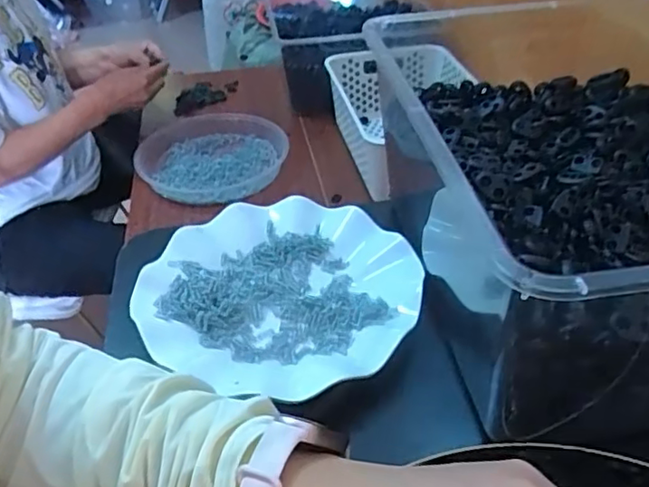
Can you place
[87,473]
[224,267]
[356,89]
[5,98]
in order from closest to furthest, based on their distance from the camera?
[87,473] < [224,267] < [5,98] < [356,89]

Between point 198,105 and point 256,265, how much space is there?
0.82 metres

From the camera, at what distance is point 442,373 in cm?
37.4

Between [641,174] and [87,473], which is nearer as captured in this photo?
[87,473]

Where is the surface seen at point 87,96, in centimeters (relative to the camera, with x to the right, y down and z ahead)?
(-43.2, -26.8, 108.8)

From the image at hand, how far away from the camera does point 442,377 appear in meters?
0.37

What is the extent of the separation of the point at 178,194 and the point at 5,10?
0.43m

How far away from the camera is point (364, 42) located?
101.7 cm

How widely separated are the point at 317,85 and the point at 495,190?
29.41 inches

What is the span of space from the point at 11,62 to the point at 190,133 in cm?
29.4

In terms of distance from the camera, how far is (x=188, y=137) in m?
1.03

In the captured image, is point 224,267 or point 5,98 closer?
point 224,267

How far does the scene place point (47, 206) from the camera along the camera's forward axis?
1.02m

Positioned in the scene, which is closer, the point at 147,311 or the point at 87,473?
the point at 87,473

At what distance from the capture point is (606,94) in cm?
47.3

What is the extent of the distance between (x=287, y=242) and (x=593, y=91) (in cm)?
26.9

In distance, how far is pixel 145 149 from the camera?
104.0cm

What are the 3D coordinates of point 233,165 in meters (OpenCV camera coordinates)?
(-0.145, -0.124, 0.950)

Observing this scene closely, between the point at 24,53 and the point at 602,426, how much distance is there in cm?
102.7

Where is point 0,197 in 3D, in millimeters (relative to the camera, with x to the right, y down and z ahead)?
(-540, -76, 993)

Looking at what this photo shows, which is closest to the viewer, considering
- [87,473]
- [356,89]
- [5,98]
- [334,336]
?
[87,473]

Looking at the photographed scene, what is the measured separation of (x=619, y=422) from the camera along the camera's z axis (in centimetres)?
31.6

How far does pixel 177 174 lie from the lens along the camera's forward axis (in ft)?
3.06
